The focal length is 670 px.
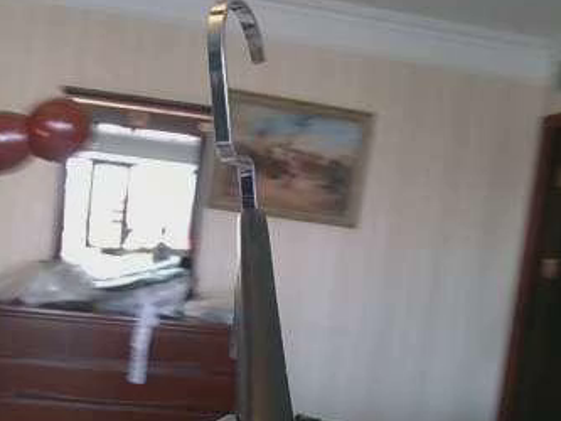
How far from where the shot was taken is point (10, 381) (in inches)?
108.55

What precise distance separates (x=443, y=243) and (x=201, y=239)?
1.35m

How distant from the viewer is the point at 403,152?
3.68 meters

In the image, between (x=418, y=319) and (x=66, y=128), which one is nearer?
(x=66, y=128)

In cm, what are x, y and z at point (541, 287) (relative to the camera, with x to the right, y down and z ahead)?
(142.4, 42.7, 371.0)

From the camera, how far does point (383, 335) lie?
3.65 m

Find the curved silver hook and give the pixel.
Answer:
(219,83)

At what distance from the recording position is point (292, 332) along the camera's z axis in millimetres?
3545

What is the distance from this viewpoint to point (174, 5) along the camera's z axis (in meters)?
3.41

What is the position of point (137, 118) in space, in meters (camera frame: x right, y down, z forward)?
(-0.710, -0.449, 3.310)

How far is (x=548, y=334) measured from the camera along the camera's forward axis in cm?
371.5

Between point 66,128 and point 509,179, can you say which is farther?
point 509,179

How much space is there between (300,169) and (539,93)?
1422mm

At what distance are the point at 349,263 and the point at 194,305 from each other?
3.187 feet

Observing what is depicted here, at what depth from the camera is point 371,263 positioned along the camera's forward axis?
143.25 inches

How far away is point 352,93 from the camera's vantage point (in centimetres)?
361.6

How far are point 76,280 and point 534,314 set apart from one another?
2.46 meters
